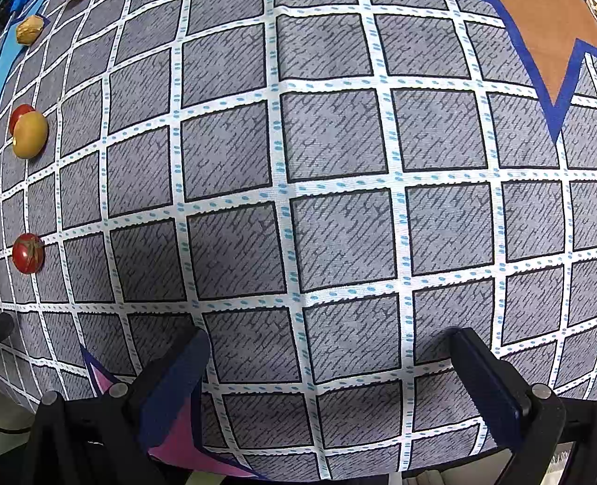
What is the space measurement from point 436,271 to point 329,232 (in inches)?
1.82

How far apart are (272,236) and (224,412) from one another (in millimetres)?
97

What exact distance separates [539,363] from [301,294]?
139mm

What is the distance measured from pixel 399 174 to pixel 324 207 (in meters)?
0.03

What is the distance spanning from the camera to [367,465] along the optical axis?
12.4 cm

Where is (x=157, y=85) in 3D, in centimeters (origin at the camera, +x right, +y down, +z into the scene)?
(-6.7, -7.2, 10.7)

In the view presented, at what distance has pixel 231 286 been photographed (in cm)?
11.6

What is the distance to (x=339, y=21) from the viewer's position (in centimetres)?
9.3

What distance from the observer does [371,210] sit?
0.343 ft

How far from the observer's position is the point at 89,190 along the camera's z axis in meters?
0.12

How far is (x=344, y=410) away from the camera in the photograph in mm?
119

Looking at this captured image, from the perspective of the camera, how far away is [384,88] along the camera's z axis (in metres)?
0.10

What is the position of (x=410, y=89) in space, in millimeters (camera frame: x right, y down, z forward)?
(43, -61, 95)

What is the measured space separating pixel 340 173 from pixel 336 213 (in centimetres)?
1.5

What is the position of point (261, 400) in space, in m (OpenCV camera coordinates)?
(-0.019, 0.076, 0.123)

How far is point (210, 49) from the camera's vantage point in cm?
10.2

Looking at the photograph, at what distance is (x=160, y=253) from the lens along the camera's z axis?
0.387 feet

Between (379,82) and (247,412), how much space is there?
6.39 inches
